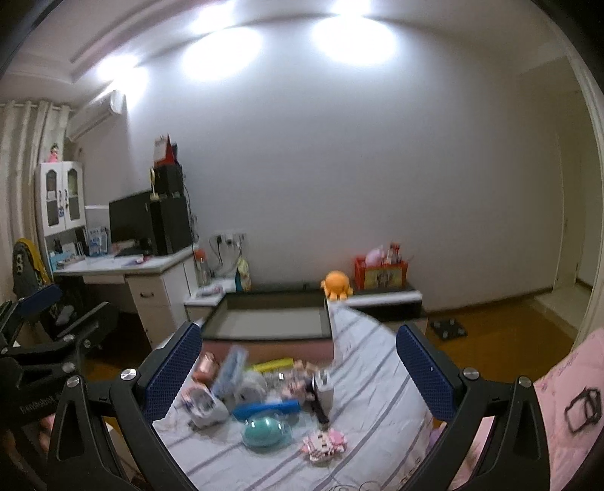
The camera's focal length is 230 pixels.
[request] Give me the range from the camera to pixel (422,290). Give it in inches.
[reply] 63.0
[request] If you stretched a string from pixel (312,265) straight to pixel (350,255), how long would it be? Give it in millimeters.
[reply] 268
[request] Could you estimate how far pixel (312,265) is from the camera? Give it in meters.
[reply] 1.596
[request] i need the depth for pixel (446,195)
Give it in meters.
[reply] 1.399
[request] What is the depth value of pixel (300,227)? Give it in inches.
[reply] 60.3
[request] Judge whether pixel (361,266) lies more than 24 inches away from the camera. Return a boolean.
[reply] True
